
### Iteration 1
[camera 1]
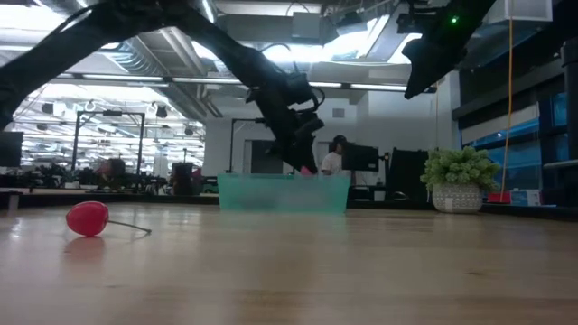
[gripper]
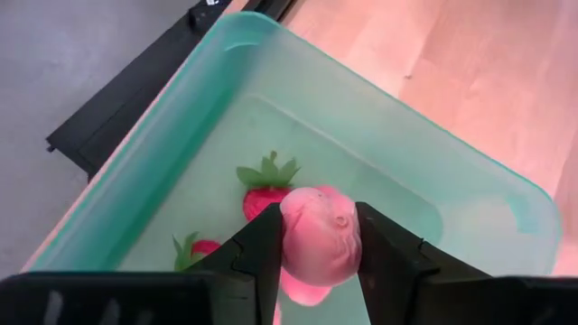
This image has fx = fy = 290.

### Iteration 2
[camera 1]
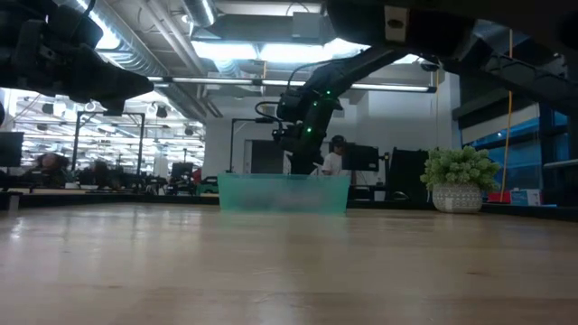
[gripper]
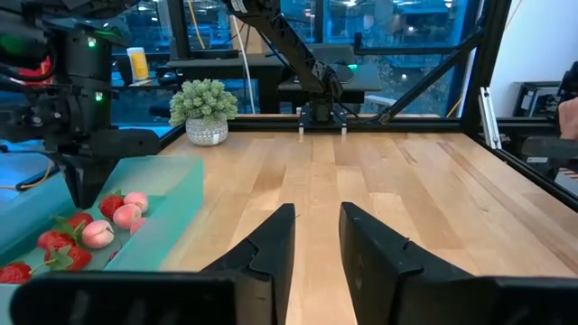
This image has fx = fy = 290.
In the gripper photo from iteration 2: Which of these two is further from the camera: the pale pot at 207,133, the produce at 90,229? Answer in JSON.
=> {"estimate": "pale pot"}
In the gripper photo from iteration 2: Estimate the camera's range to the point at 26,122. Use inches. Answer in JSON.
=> {"estimate_in": 10.9}
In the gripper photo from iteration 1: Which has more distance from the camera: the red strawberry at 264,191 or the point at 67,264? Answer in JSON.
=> {"estimate": "red strawberry at 264,191"}
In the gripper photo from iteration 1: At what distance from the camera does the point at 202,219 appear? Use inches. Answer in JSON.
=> {"estimate_in": 6.6}
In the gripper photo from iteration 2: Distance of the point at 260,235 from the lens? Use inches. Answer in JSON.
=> {"estimate_in": 3.0}
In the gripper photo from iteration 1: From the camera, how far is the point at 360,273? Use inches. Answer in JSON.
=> {"estimate_in": 3.7}
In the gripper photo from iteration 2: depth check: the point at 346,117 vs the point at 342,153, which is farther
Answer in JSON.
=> {"estimate": "point at 346,117"}
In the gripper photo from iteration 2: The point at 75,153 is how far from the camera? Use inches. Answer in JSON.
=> {"estimate_in": 13.1}
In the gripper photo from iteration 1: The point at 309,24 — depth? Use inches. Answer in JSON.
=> {"estimate_in": 8.3}
